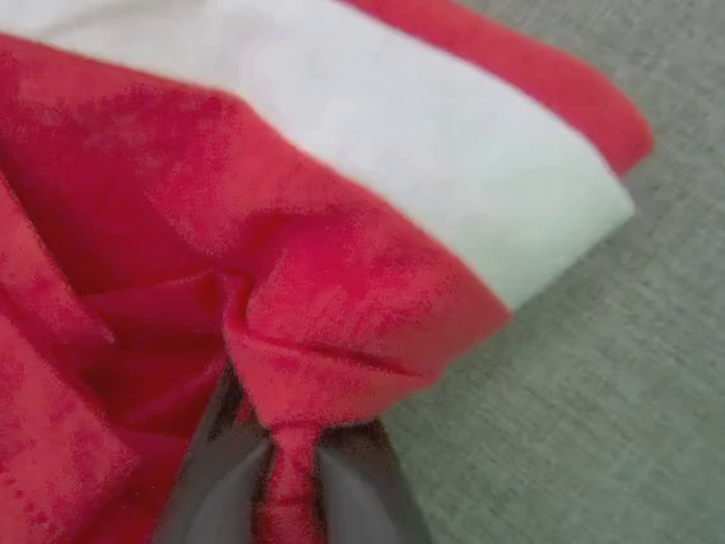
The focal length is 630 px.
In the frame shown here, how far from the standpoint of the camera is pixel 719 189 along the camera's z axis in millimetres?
111

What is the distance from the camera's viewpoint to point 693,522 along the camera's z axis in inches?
3.92

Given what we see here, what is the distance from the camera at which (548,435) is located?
0.346 feet

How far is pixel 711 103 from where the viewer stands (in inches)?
4.52

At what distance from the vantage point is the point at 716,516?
10.0cm

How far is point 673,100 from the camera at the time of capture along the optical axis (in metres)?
0.116

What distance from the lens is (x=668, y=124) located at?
115mm

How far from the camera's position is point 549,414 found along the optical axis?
106 millimetres

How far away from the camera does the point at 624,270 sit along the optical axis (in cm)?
11.0
